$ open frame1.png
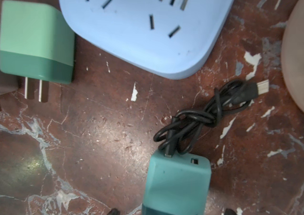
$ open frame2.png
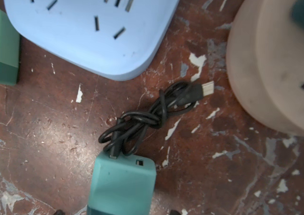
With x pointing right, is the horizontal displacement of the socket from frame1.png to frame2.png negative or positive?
negative

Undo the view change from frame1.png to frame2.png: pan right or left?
left

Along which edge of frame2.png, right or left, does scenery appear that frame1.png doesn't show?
right

